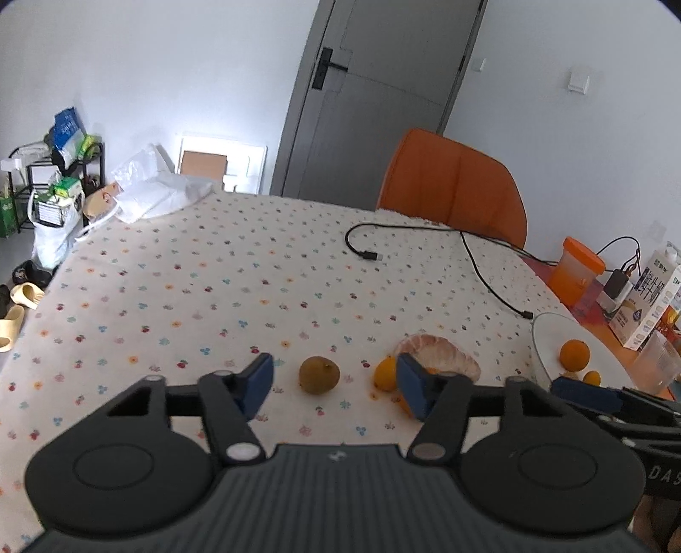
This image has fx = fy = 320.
Horizontal move in the image needed to bring the white plate near (x=552, y=329) to the small brown round fruit near (x=318, y=375): left.
The orange-lidded jar near (x=580, y=266) is the target; the vertical direction the small brown round fruit near (x=318, y=375) needs to travel in the image is up.
Which way the small brown round fruit near (x=318, y=375) moves to reach the orange-lidded jar near (x=580, y=266), left or right in the image: right.
toward the white plate near (x=552, y=329), the camera-relative depth direction for the small brown round fruit near (x=318, y=375): farther
toward the orange-lidded jar near (x=580, y=266), the camera-relative depth direction for the small brown round fruit near (x=318, y=375): farther
